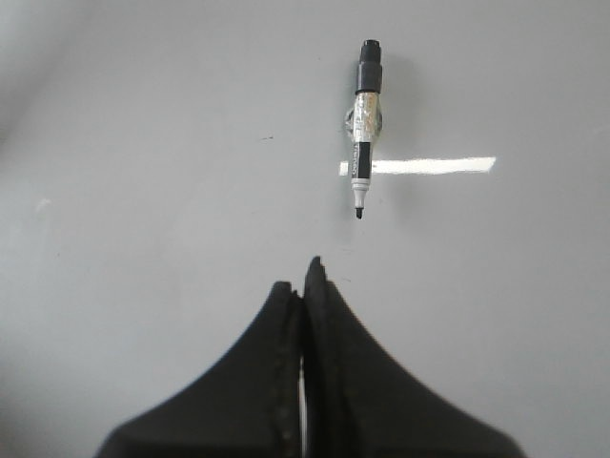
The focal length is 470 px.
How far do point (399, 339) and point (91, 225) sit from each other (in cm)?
26.6

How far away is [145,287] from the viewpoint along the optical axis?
0.382 meters

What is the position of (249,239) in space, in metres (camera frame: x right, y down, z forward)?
(-0.046, 0.026, 0.382)

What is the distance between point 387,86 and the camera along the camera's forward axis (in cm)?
38.1

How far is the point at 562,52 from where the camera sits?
0.381 m

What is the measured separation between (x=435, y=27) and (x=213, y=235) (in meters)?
0.246

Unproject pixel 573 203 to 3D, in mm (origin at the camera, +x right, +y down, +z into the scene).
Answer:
(216, -3, 381)

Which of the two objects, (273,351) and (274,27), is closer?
(273,351)

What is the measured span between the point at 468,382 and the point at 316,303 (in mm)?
325

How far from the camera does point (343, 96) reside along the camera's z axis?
0.381 metres

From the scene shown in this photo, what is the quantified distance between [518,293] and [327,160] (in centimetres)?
18.9

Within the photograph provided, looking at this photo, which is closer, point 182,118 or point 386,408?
point 386,408

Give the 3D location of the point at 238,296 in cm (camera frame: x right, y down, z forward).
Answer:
(-5.5, 7.2, 38.3)

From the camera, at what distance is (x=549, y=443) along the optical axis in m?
0.382

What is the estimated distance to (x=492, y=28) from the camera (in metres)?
0.381

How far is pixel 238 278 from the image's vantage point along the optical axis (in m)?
0.383

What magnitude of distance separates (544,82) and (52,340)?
1.472 ft

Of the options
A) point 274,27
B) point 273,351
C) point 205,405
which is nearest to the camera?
point 205,405

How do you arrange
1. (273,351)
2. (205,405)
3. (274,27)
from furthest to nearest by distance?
(274,27) → (273,351) → (205,405)

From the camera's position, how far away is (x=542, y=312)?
0.382 m

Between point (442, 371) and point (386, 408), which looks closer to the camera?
point (386, 408)

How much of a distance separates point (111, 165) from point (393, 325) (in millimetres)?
263

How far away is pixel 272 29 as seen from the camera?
14.93 inches
